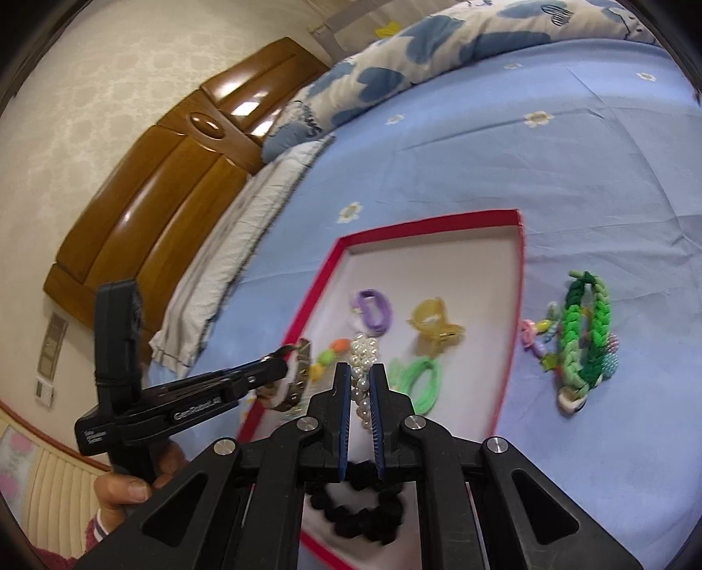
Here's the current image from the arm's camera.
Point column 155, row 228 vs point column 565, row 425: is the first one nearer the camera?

no

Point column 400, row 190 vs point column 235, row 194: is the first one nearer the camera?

yes

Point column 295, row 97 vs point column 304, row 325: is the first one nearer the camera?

no

